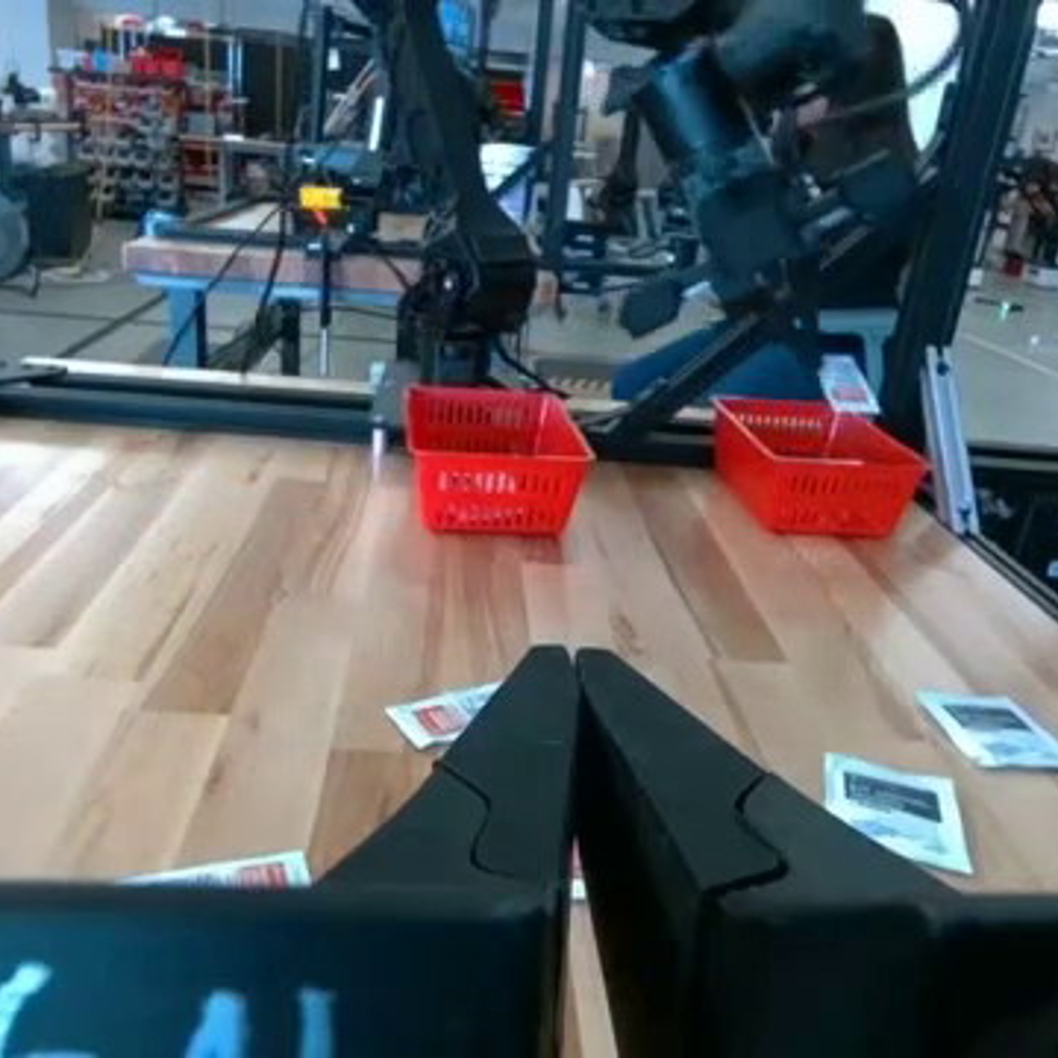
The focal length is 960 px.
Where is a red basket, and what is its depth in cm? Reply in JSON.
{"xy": [501, 427], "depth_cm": 71.3}
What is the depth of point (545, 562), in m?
0.582
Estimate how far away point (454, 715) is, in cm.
42.3
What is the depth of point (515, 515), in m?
0.609
